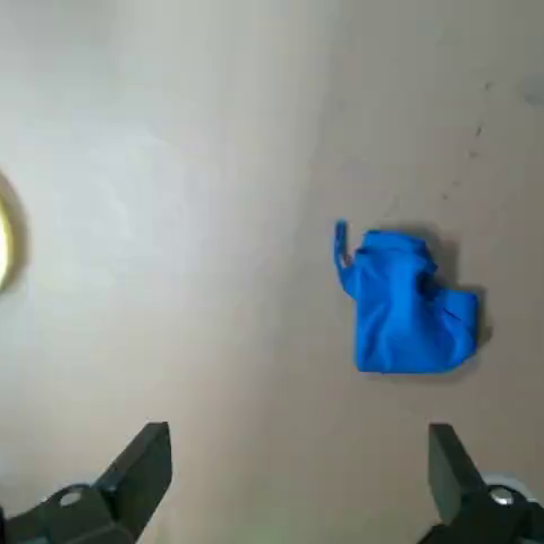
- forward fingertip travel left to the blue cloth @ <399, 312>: 24 centimetres
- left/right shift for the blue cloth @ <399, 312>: 7 centimetres right
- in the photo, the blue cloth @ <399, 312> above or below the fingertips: above
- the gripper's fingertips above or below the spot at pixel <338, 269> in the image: below
